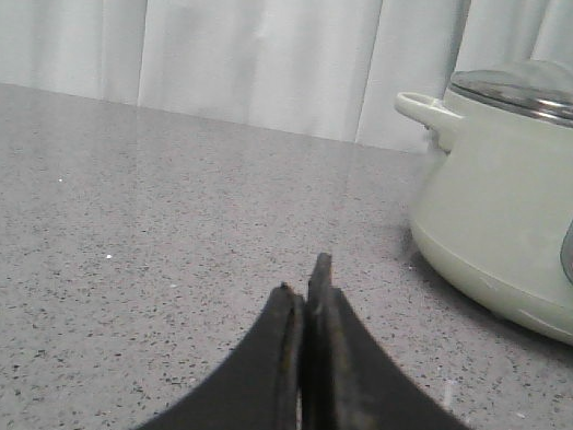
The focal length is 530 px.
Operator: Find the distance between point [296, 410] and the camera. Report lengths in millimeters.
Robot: About 92 mm.
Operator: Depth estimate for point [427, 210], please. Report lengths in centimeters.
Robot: About 36.7 cm.
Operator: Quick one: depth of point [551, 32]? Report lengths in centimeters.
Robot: About 70.5 cm.
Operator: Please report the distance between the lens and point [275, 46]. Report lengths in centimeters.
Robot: About 74.1 cm.
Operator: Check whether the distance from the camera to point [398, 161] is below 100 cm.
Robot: Yes.
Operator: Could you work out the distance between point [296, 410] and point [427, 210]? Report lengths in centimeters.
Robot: About 29.4 cm.
